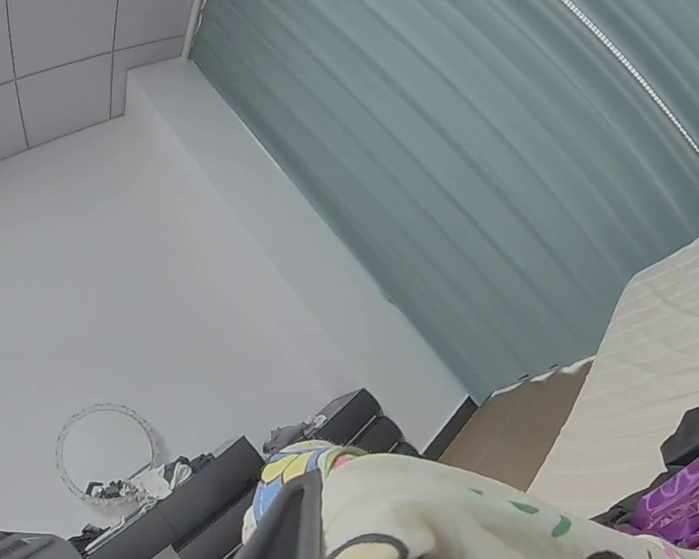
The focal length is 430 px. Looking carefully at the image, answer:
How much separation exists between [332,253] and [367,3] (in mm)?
1336

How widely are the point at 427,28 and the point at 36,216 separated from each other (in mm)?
2307

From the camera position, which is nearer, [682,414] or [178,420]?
[682,414]

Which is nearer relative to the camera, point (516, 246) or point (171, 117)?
point (516, 246)

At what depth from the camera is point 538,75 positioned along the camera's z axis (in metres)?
1.380

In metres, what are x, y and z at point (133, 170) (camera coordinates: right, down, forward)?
(-1.387, -0.693, 2.537)

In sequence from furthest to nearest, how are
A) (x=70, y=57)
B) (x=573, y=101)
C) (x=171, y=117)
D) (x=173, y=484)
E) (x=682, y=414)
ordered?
(x=171, y=117) > (x=70, y=57) > (x=173, y=484) > (x=573, y=101) > (x=682, y=414)

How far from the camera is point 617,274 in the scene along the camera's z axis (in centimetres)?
155.0

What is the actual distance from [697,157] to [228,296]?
7.614 feet

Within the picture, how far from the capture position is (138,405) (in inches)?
79.27

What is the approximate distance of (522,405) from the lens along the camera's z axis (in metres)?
2.052

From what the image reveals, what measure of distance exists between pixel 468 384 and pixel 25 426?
2.381 metres

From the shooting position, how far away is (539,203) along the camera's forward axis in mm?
1640

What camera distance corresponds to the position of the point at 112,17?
1944 mm

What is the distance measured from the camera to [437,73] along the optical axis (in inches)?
64.15

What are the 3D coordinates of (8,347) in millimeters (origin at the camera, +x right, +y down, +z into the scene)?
(-1721, 370, 1813)

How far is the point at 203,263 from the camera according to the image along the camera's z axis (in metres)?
2.499

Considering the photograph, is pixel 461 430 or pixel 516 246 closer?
pixel 516 246

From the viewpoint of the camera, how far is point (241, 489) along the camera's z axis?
1.748 m

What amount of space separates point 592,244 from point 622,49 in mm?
722

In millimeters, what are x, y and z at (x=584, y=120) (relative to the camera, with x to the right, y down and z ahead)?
(825, -539, 1353)

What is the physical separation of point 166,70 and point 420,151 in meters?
1.835

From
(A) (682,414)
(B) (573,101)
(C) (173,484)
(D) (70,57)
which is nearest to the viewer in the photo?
(A) (682,414)
